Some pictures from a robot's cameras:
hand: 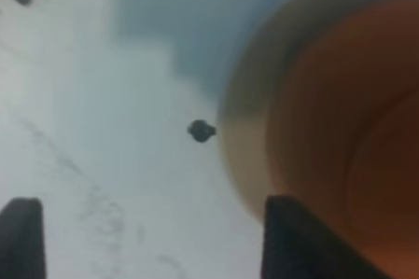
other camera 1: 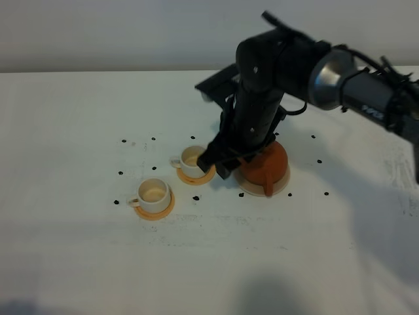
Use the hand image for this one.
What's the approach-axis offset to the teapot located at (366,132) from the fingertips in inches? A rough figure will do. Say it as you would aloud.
One inch
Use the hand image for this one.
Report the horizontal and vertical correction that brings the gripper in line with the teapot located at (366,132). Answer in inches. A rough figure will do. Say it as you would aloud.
Two inches to the right / zero inches up
